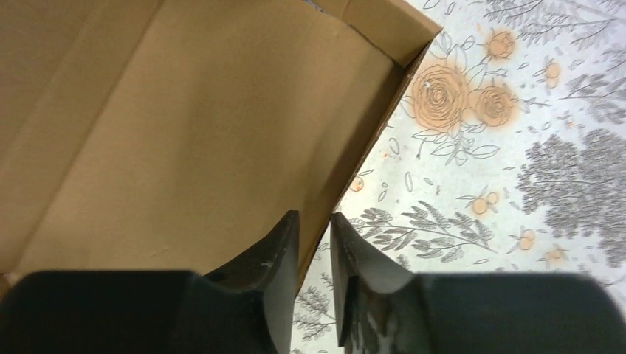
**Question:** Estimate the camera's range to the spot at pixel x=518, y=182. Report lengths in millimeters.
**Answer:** Approx. 219 mm.

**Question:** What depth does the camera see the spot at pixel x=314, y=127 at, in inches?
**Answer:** Approx. 7 in.

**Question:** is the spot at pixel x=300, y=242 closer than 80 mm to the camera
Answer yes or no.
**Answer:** No.

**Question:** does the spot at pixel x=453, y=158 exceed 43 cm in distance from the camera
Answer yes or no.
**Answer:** No.

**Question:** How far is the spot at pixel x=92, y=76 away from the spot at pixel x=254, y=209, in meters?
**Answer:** Approx. 0.11 m.

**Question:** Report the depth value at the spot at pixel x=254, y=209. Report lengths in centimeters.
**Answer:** Approx. 18 cm.

